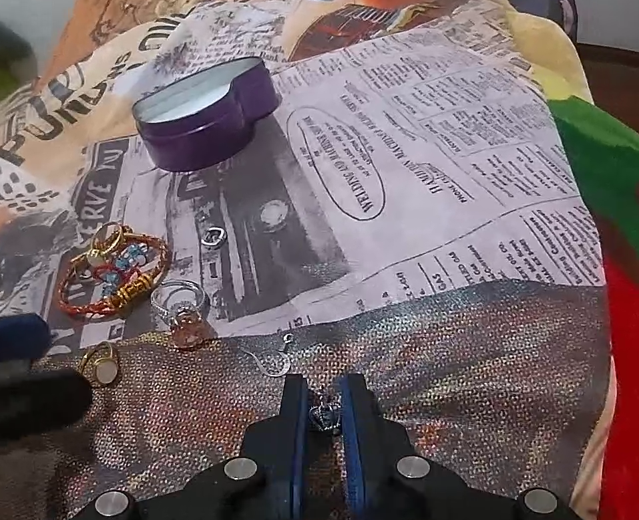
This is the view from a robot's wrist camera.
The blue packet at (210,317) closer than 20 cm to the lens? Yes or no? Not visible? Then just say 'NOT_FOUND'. NOT_FOUND
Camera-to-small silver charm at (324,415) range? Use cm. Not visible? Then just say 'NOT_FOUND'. The depth of the small silver charm at (324,415) is 11.5 cm.
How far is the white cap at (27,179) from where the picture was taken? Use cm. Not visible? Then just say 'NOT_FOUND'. NOT_FOUND
